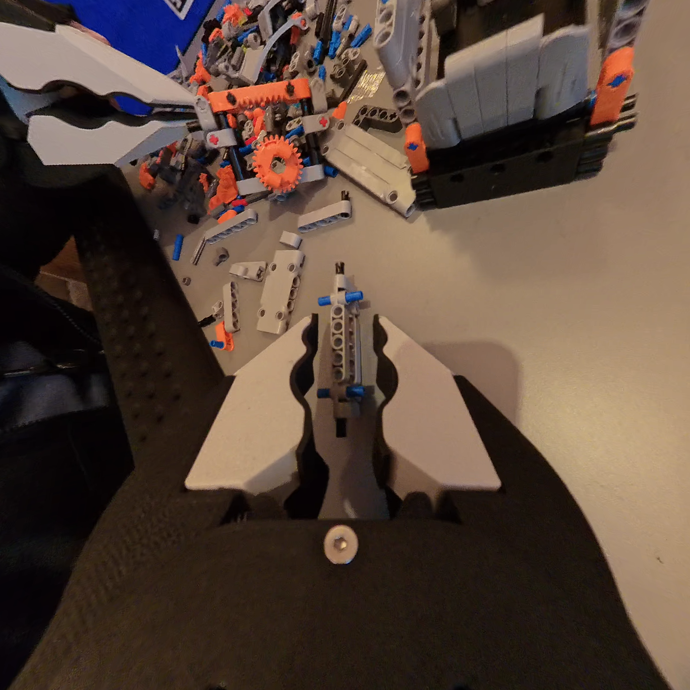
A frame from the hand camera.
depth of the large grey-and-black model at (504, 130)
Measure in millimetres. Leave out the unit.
113
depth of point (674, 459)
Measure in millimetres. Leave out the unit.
98
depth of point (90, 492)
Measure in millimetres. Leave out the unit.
225
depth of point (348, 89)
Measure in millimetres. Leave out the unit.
196
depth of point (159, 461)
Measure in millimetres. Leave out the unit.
67
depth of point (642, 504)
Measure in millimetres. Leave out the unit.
100
